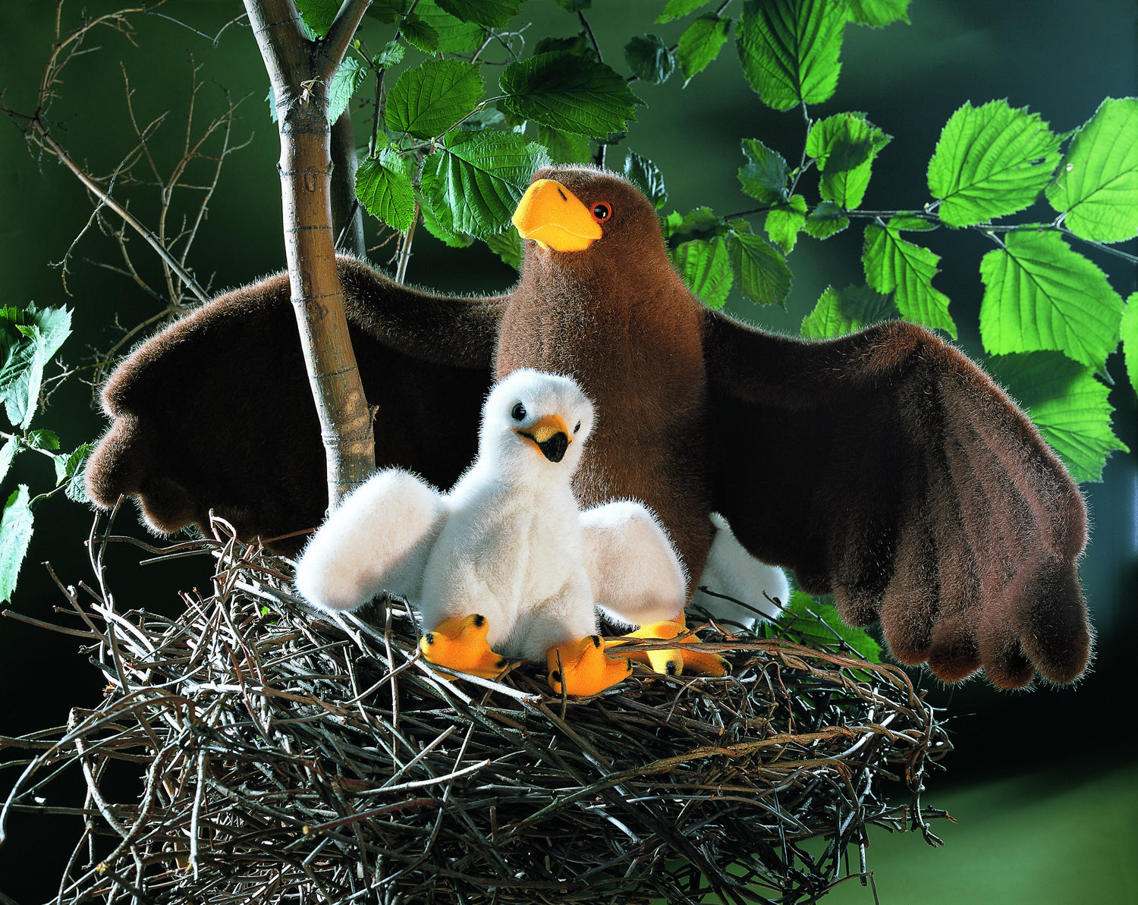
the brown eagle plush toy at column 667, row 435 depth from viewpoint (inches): 20.0
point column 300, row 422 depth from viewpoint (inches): 20.9
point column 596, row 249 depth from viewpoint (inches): 19.0
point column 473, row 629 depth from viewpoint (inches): 14.7
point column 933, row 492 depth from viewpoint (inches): 19.5
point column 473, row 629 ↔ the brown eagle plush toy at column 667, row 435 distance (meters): 0.177
